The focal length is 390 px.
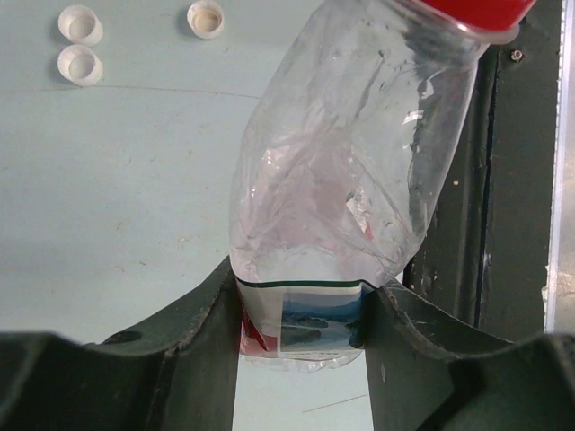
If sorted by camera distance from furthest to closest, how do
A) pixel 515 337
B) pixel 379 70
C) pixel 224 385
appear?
1. pixel 515 337
2. pixel 379 70
3. pixel 224 385

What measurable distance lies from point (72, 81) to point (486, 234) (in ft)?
1.219

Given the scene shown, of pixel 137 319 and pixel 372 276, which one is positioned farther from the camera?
pixel 137 319

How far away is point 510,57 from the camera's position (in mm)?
332

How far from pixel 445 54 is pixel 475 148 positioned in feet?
0.742

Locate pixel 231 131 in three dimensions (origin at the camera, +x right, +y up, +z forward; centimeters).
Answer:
(-4.7, 7.2, 33.6)

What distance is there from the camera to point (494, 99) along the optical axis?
33.1 centimetres

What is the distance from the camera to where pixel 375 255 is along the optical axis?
0.109 meters

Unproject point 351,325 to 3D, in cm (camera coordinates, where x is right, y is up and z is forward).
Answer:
(2.0, -3.3, 11.6)

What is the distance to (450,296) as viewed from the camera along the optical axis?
319mm

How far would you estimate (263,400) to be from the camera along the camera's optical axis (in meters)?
0.318

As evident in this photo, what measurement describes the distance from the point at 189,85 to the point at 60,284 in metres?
0.197

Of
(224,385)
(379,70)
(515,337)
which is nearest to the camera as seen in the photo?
(224,385)

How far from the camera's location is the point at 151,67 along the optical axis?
0.340 m

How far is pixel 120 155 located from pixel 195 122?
0.068 m

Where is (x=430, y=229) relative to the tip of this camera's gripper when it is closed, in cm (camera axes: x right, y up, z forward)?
(11.6, 0.6, 17.6)

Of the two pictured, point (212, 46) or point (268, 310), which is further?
point (212, 46)

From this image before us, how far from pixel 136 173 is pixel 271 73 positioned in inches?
5.69

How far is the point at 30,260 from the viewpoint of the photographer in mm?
329

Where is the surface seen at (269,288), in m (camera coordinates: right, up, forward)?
(-0.005, -0.020, 0.107)

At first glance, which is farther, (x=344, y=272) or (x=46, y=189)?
(x=46, y=189)

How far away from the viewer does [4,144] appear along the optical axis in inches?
13.26

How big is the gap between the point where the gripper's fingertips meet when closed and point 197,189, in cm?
20.5

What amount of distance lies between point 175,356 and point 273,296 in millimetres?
44

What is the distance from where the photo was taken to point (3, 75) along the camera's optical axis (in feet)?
1.120

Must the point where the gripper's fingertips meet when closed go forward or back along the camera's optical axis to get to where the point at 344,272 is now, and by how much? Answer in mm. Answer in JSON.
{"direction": "back", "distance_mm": 41}

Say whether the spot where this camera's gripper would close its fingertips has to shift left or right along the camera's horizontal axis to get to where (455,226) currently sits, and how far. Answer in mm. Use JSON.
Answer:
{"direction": "right", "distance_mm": 138}
